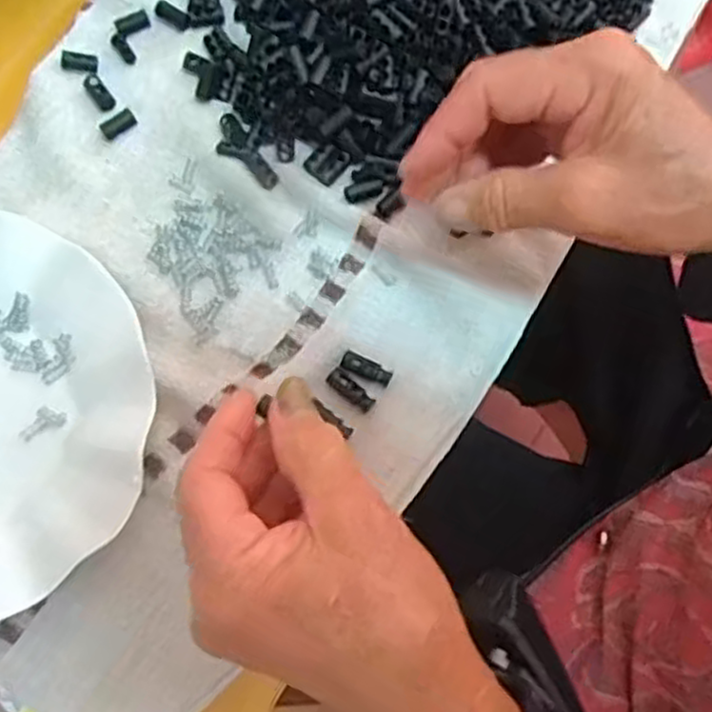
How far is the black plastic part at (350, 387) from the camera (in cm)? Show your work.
Edges: (329, 372), (371, 408)
Physical span ≈ 2.5 cm
Span in pixels = √((371 − 329)² + (408 − 372)²) = 55 px
Focal length ≈ 760 px
Distance from the camera = focal length × physical span / span in pixels = 760 × 2.5 / 55 = 34.5 cm
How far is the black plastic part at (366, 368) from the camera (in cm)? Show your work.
Edges: (342, 357), (390, 380)
Physical span ≈ 2.5 cm
Span in pixels = √((390 − 342)² + (380 − 357)²) = 53 px
Distance from the camera = focal length × physical span / span in pixels = 760 × 2.5 / 53 = 35.8 cm
